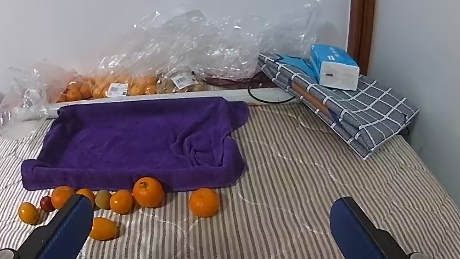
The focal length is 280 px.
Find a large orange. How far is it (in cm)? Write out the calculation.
Pixel: (148, 190)
Edge pixels: (132, 192), (164, 192)
Apparent size = 164 − 132 = 32 px
True size ≈ 4.4 cm
Depth = focal length × true size / apparent size = 280 × 4.4 / 32 = 38.5 cm
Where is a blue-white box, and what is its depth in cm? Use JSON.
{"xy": [333, 66], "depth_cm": 53.6}
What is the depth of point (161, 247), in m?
0.322
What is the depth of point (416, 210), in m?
0.321
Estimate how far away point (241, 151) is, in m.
0.471
